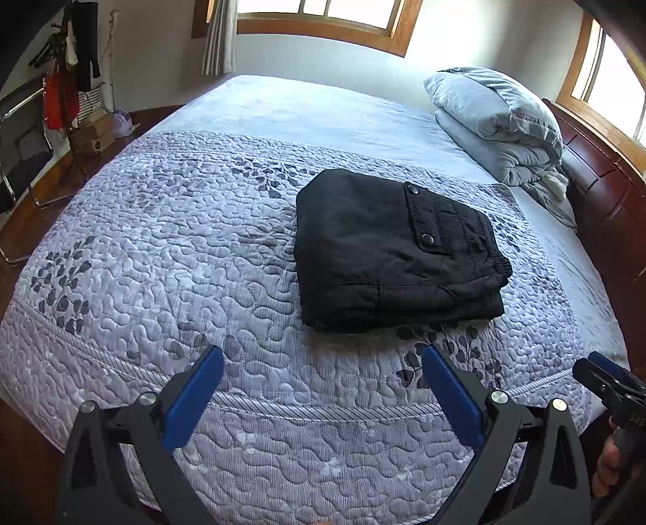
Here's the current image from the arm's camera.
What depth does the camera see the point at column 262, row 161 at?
Roughly 0.503 m
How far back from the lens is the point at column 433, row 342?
Roughly 0.305 m
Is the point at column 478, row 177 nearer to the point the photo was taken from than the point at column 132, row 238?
No
